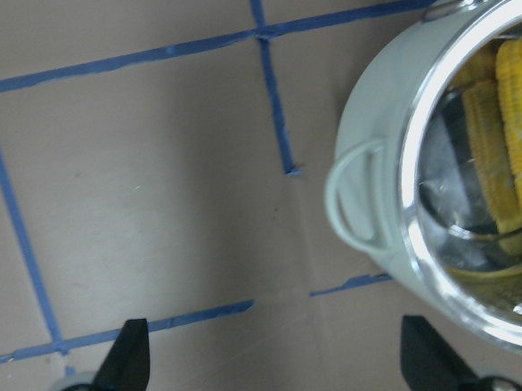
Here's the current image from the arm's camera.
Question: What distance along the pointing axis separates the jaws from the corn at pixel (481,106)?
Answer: 184 millimeters.

